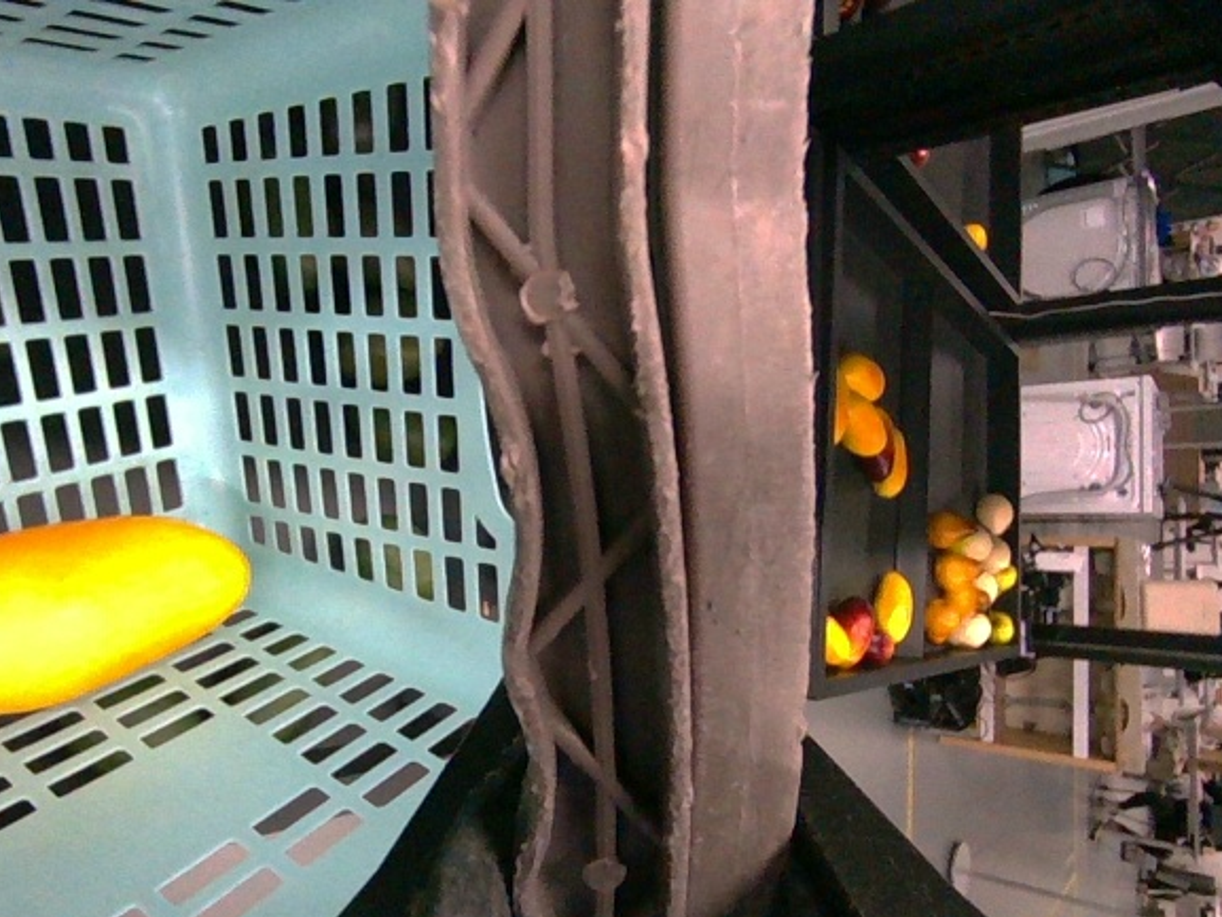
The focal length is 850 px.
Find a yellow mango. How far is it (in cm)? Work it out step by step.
Pixel: (30, 619)
Edge pixels: (41, 528), (77, 696)
Apparent size = √((77 − 41)² + (696 − 528)²) = 172 px
Physical size ≈ 5.8 cm
Distance = focal length × physical size ÷ apparent size = 850 × 5.8 ÷ 172 = 28.7 cm
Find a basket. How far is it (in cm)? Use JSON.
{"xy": [162, 297], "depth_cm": 32.7}
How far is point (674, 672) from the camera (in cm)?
7.2
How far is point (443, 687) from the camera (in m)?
0.313
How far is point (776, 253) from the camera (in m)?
0.074
